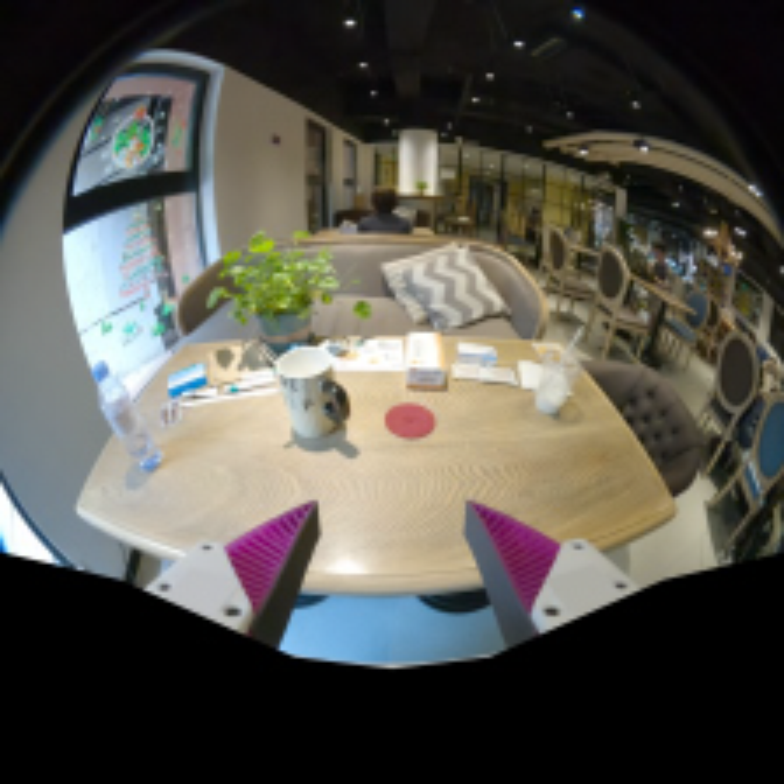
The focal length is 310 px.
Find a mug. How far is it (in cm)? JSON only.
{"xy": [313, 393], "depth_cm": 44.2}
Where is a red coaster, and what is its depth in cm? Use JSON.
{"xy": [411, 421], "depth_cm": 54.1}
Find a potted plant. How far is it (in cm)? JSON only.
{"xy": [278, 288], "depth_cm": 60.3}
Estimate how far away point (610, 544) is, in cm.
32.2
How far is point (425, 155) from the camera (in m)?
4.074
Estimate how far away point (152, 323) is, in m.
1.215
